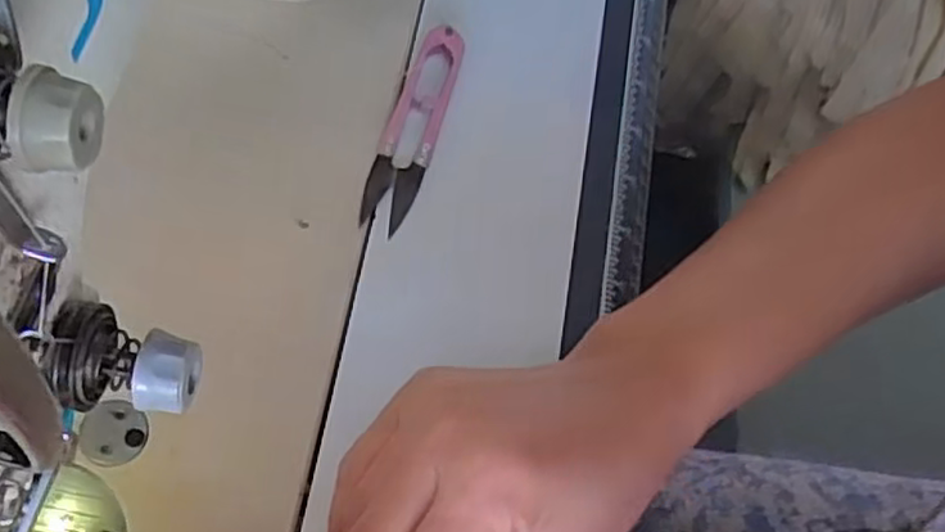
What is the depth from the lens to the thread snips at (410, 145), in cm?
35.7
